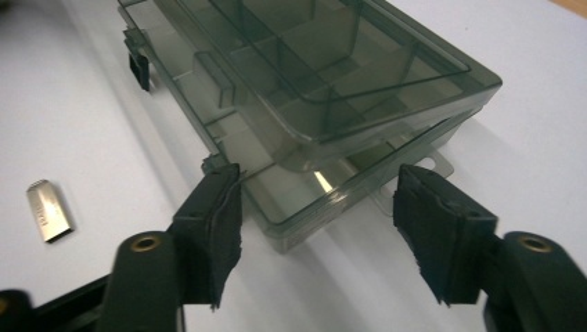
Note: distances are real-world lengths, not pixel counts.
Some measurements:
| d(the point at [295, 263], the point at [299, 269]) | 3 millimeters |
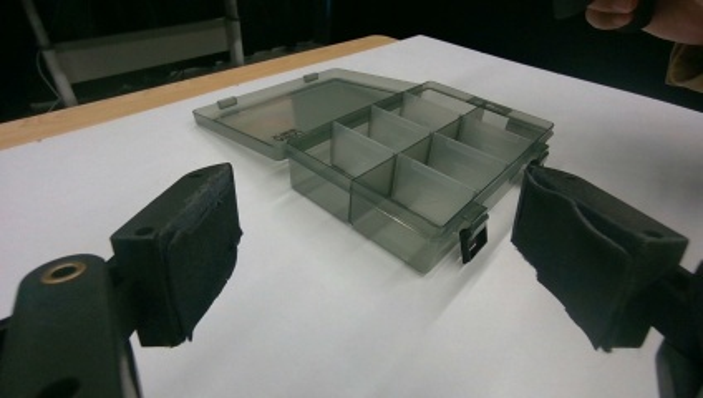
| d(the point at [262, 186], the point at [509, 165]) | 184 millimeters |
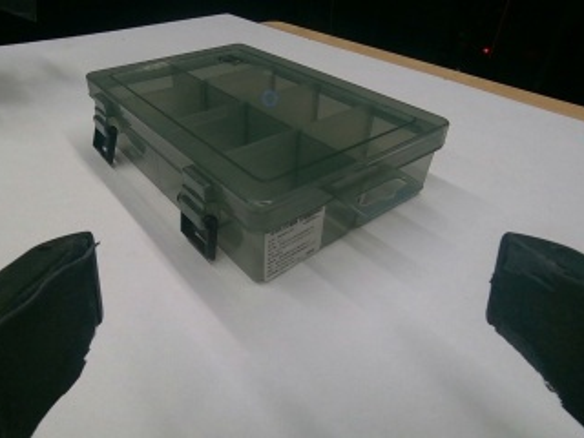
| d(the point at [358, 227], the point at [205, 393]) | 119 millimeters |
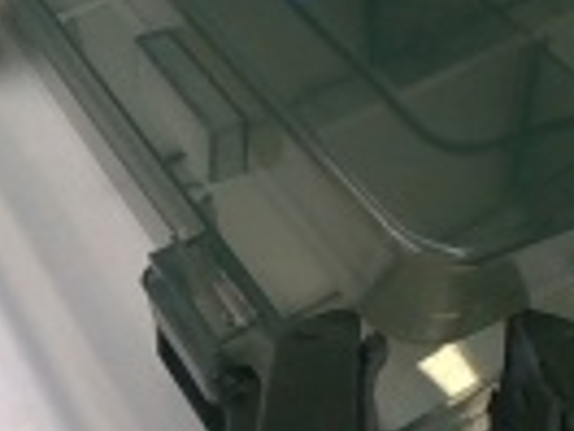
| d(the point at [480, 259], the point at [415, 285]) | 8 millimeters |
